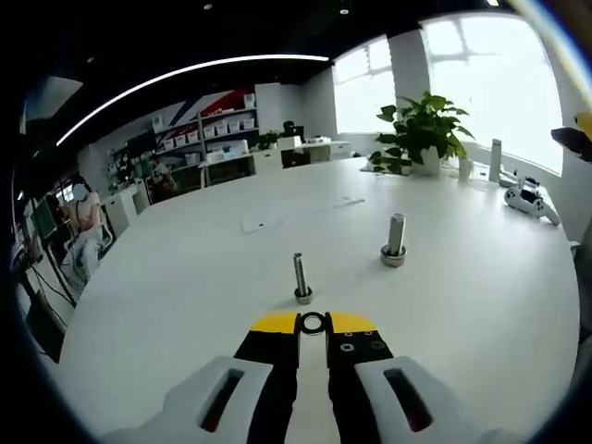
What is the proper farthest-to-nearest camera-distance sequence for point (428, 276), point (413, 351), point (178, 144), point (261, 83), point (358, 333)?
1. point (261, 83)
2. point (178, 144)
3. point (428, 276)
4. point (413, 351)
5. point (358, 333)

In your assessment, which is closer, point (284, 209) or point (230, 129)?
point (284, 209)

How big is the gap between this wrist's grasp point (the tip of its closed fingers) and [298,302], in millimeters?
83

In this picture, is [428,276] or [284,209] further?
[284,209]

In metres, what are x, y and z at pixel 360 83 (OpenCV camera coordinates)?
(1.032, -2.825, 3.047)

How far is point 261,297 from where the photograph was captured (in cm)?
20.9

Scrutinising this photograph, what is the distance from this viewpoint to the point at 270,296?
0.21 m

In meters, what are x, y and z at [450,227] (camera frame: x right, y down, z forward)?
(0.270, 0.004, 0.298)

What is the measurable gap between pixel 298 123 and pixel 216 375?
592.7 cm

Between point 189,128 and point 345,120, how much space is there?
3940 mm

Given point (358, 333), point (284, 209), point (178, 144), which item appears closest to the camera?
point (358, 333)

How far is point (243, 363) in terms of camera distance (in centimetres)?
5.8

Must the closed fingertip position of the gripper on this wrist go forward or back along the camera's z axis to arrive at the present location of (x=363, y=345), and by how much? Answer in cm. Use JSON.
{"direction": "back", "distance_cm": 5.3}

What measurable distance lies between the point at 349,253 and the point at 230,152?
346.0 cm

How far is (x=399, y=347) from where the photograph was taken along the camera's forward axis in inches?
5.23

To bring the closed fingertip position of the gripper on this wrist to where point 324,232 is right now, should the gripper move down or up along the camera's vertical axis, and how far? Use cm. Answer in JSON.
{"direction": "up", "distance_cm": 3.7}

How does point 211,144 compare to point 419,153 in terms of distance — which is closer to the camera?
point 419,153

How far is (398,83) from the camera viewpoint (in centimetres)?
220.5

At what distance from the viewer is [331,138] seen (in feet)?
14.61

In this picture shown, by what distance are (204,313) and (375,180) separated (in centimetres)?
60.3

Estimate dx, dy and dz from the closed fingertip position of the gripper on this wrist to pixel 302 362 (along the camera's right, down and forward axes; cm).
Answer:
(-0.2, 6.5, 1.0)

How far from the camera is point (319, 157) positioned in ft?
12.18

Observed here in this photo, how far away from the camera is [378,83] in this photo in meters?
2.65

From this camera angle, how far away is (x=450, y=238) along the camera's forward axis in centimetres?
26.8

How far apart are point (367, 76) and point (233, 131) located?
139.93 inches

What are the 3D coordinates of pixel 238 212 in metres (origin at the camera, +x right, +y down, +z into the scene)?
(-0.178, -0.032, 0.469)

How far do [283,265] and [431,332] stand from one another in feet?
0.66
